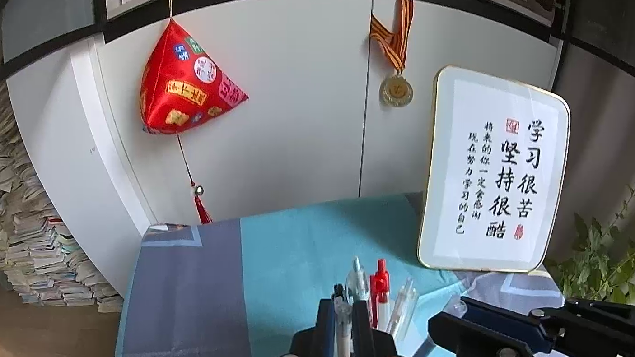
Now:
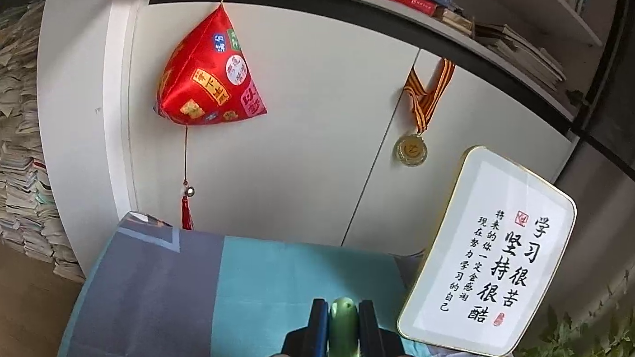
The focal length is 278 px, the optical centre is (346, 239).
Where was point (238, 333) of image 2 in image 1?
[269, 301]
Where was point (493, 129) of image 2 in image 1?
[472, 51]
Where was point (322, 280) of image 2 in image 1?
[340, 234]
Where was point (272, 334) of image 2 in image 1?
[300, 296]
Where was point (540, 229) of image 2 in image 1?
[536, 133]
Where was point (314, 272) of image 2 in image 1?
[329, 228]
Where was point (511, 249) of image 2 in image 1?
[510, 158]
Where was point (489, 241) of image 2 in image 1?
[486, 155]
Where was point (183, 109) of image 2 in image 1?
[168, 120]
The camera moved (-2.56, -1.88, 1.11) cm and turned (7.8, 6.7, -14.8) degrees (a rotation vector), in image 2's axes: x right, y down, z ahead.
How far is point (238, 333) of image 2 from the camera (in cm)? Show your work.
In image 1: (269, 301)
Lens distortion: too large to triangulate
Depth by eye ≈ 25.7 cm
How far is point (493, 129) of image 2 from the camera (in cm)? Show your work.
In image 1: (472, 51)
Lens distortion: too large to triangulate
Depth by eye ≈ 50.8 cm
